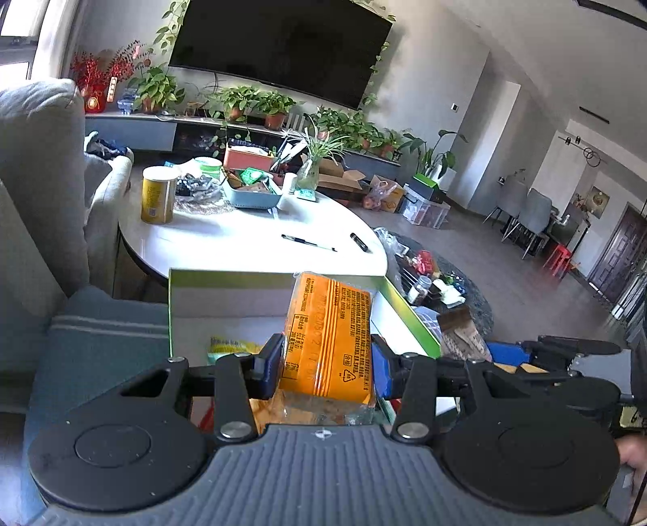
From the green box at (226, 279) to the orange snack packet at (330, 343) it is 0.21 meters.
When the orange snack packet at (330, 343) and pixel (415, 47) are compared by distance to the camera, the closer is the orange snack packet at (330, 343).
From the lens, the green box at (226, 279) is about 0.31 meters away.
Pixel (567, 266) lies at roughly 3.50 meters from the camera.
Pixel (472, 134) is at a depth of 3.39 meters.
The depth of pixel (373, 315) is 0.42 meters.
